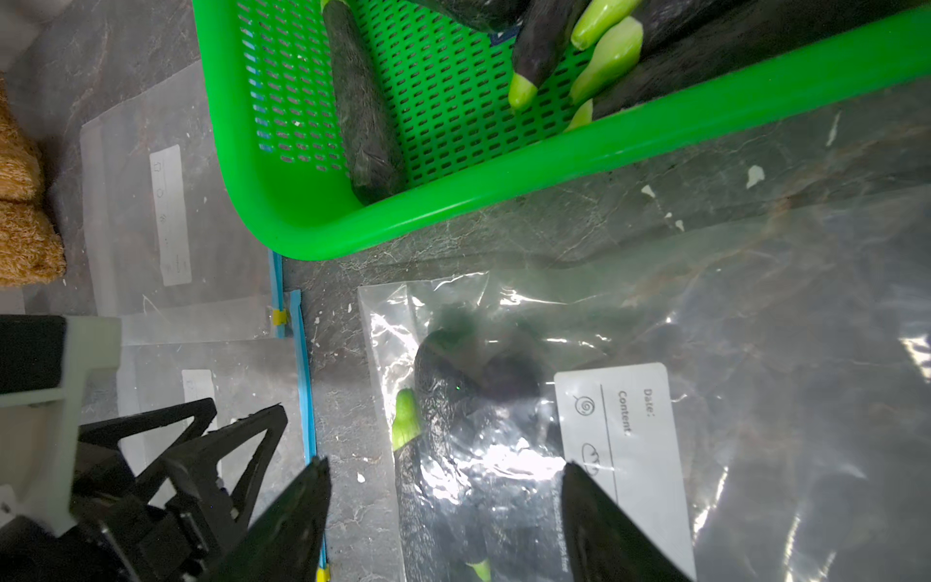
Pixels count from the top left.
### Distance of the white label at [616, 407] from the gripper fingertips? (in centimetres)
11.0 centimetres

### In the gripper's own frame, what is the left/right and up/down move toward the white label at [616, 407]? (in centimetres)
8.4 centimetres to the right, 3.5 centimetres down

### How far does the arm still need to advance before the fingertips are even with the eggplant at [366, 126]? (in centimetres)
17.2 centimetres

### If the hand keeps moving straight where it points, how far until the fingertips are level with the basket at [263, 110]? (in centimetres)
15.1 centimetres

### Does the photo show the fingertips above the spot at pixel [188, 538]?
yes

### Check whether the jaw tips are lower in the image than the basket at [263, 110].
yes

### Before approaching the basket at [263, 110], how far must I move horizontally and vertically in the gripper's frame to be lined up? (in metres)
0.110 metres to the left, 0.091 metres up

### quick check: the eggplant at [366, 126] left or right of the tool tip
left

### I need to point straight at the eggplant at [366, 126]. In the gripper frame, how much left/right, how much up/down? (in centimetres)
5.5 centimetres to the left, 8.3 centimetres up

